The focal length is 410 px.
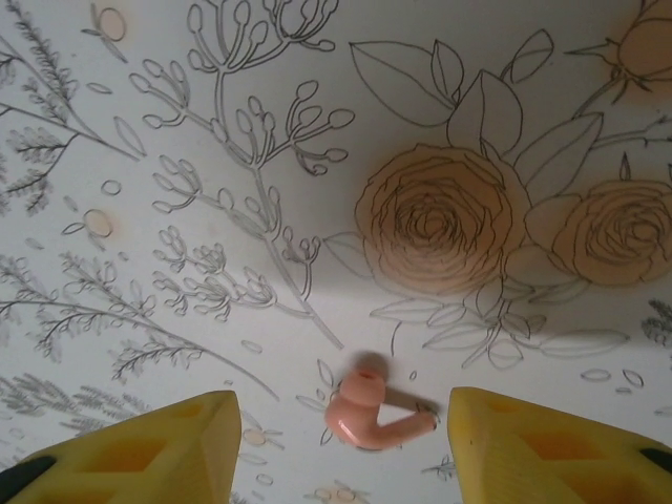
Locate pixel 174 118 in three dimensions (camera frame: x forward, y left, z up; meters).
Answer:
(0.102, 0.041, 0.033)

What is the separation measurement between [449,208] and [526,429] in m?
0.05

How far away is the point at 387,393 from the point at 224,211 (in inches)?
2.85

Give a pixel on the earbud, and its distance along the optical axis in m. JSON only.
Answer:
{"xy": [370, 415], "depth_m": 0.115}

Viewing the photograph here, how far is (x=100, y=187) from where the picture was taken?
11.5 cm

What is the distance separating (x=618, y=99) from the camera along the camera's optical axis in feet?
0.26

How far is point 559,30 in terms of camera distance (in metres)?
0.08

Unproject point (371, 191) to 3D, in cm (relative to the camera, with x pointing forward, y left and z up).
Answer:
(9.9, -0.8, 1.4)

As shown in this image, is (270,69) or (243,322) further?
(243,322)

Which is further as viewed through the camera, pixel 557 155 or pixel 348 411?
pixel 348 411

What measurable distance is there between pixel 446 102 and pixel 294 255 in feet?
0.18

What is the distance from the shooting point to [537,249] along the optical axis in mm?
97

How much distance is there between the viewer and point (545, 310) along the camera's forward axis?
0.337 ft

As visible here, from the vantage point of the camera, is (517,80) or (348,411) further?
(348,411)

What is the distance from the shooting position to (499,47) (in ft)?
0.27

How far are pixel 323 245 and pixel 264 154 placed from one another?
2.7 cm

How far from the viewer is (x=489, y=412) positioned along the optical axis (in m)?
0.08

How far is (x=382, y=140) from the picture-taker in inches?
3.67
